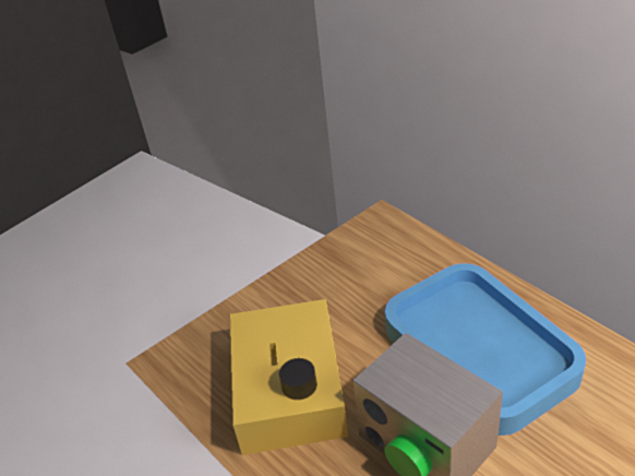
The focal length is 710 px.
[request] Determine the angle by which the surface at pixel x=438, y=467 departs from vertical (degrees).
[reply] 0
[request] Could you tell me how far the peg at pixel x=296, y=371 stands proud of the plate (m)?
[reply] 0.016
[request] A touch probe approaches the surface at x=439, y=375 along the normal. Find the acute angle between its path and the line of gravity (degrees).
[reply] 0
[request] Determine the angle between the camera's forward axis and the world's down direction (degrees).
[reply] 51
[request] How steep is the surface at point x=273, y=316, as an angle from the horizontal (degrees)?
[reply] 0
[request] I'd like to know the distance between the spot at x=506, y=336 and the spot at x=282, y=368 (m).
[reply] 0.195
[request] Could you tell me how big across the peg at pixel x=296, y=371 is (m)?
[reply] 0.027
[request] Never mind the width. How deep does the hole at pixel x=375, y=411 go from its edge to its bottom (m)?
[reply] 0.008
